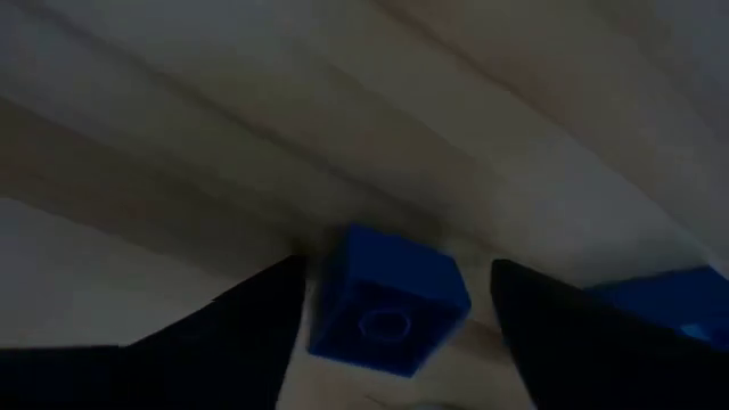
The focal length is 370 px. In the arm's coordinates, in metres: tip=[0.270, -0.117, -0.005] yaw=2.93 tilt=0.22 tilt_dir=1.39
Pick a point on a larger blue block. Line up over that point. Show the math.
Larger blue block: pixel (672, 302)
Going straight down, the gripper lands at: (403, 270)
Error right in the picture ≈ 0.082 m
Error up in the picture ≈ -0.009 m
Picture right, in the arm's axes = (cos(yaw), sin(yaw)) = (cos(2.93), sin(2.93)) = (-0.978, 0.210)
Picture up, in the arm's axes = (-sin(yaw), cos(yaw)) = (-0.210, -0.978)
Move = error right × picture right + error up × picture up = 0.082 × (-0.978, 0.210) + (-0.009) × (-0.210, -0.978) = (-0.078, 0.026) m
New position = tip + move = (0.270, -0.117) + (-0.078, 0.026) = (0.192, -0.091) m
Distance to move = √((-0.078)² + 0.026²) = 0.082 m
Lined up before the move (within 0.02 m)? 0.082 ≥ 0.02, so no
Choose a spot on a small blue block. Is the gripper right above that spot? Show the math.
Small blue block: pixel (387, 298)
Going straight down, the gripper lands at: (403, 270)
Error right in the picture ≈ -0.006 m
Error up in the picture ≈ 0.007 m (measured parallel to the ground, though from here the point appears below the landing spot)
Picture right, in the arm's axes = (cos(yaw), sin(yaw)) = (cos(2.93), sin(2.93)) = (-0.978, 0.210)
Picture up, in the arm's axes = (-sin(yaw), cos(yaw)) = (-0.210, -0.978)
Move = error right × picture right + error up × picture up = -0.006 × (-0.978, 0.210) + 0.007 × (-0.210, -0.978) = (0.004, -0.008) m
New position = tip + move = (0.270, -0.117) + (0.004, -0.008) = (0.274, -0.125) m
Distance to move = √(0.004² + (-0.008)²) = 0.009 m
Lined up (within 0.02 m)? 0.009 < 0.02, so yes
